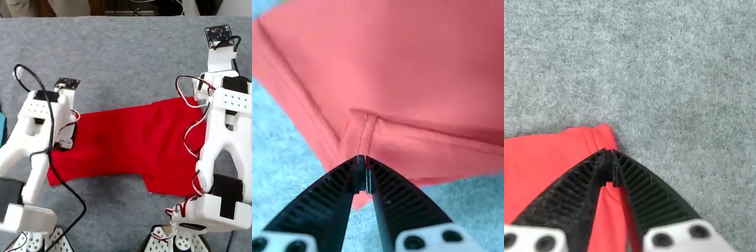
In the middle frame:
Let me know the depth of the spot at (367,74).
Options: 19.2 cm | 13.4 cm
13.4 cm
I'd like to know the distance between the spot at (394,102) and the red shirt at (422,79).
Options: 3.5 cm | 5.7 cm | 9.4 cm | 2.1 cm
2.1 cm
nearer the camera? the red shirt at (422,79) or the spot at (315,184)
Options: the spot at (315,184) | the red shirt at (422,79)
the spot at (315,184)
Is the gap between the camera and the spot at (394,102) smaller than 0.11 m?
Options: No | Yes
No
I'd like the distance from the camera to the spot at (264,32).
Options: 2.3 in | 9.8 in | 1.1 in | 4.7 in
4.7 in
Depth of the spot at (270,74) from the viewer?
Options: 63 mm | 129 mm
129 mm
